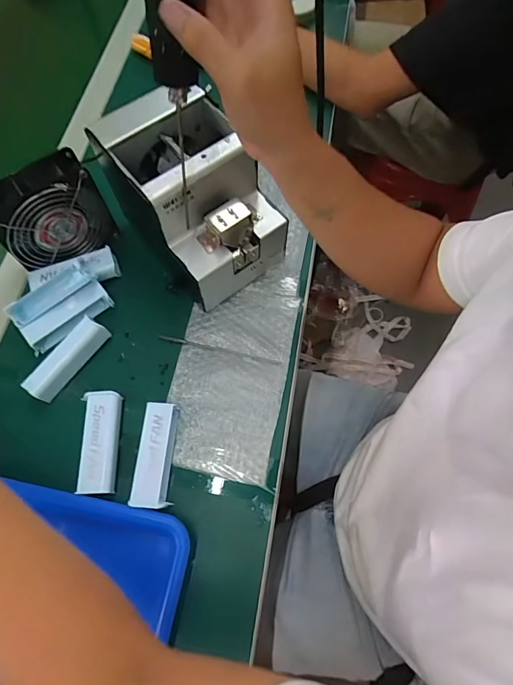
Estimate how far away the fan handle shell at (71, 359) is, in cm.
44.8
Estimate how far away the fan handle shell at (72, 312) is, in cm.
47.2
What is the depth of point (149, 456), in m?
0.396
